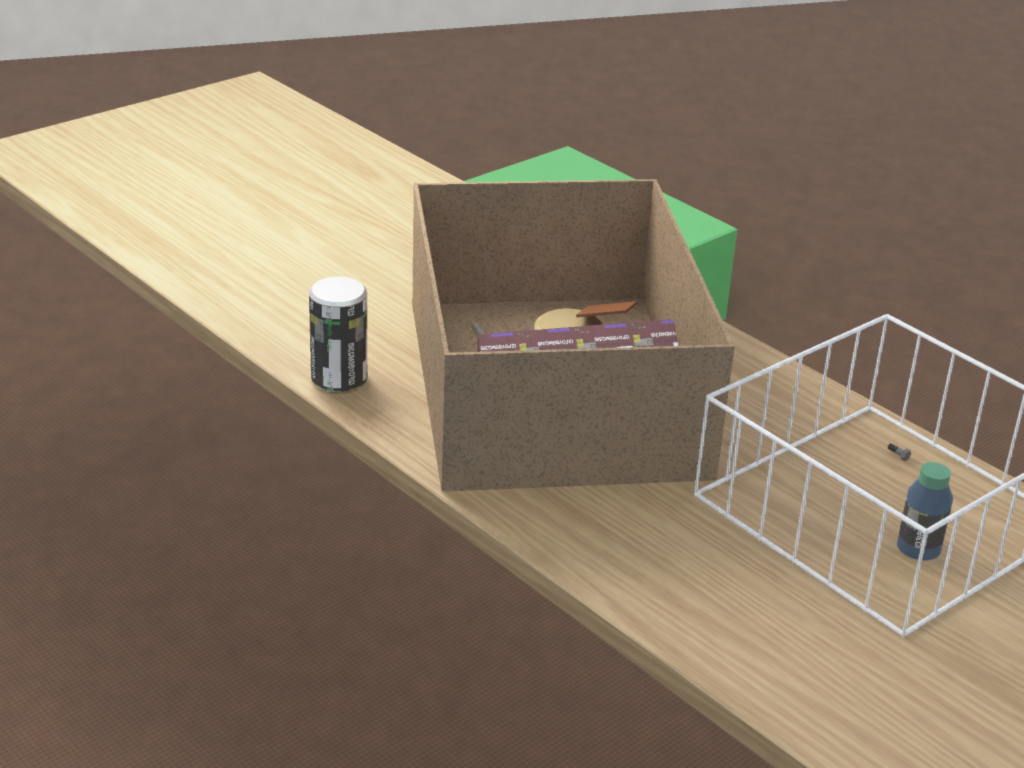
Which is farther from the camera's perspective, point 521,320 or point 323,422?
point 521,320

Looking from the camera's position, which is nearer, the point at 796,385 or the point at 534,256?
the point at 796,385

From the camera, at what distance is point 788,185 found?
4.335 metres

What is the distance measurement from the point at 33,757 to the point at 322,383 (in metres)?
0.971

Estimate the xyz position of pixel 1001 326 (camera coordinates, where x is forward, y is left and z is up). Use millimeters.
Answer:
(3745, -1117, 131)

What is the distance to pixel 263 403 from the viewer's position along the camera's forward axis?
3.343m

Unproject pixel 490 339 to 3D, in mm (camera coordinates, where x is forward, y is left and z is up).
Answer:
(1795, 24, 49)

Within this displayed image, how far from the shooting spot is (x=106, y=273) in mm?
3772

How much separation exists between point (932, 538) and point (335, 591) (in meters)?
1.410

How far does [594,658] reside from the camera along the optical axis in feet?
8.973

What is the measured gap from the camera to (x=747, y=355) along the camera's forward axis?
2010 millimetres

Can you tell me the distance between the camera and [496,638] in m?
2.767

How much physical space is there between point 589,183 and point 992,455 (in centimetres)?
160.0

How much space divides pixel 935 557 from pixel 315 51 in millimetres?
3671

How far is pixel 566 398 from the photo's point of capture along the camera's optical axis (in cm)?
170.1

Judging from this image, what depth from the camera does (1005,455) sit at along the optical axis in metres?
3.300
